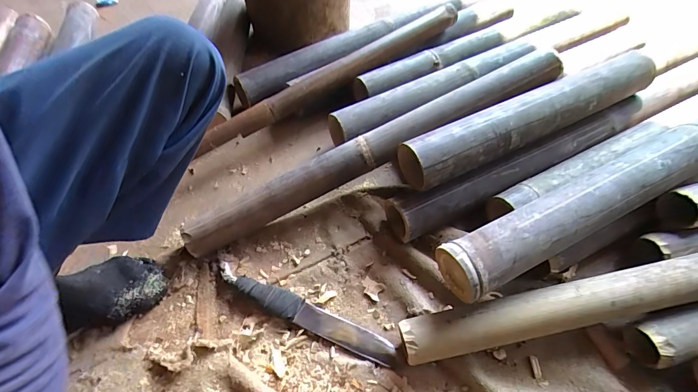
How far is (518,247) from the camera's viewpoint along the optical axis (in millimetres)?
428

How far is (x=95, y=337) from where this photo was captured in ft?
1.64

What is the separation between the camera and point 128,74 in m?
0.34

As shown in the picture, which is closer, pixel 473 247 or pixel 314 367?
pixel 473 247

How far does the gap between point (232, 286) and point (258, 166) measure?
0.796 ft

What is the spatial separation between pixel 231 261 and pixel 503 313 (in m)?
0.39

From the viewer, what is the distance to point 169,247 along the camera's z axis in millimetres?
591

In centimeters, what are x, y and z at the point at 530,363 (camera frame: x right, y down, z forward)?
(23.1, 21.4, 46.2)

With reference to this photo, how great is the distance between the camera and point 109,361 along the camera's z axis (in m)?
0.48

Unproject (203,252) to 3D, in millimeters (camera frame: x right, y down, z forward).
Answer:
(-222, 86, 551)

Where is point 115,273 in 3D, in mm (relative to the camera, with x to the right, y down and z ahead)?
(-346, 114, 536)

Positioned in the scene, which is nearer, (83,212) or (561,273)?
(83,212)

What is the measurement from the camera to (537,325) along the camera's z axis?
43.1 centimetres

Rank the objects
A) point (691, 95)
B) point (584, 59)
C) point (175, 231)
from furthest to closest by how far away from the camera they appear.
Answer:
1. point (584, 59)
2. point (691, 95)
3. point (175, 231)

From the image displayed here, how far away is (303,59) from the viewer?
767mm

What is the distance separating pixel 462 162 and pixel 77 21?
3.314 ft

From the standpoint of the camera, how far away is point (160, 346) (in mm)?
498

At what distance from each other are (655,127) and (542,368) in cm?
45.2

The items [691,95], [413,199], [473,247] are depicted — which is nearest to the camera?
[473,247]

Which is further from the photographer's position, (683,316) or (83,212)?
(683,316)

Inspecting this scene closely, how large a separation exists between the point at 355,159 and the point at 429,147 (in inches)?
4.69

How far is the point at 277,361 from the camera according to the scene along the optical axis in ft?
1.57

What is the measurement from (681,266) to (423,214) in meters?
0.32
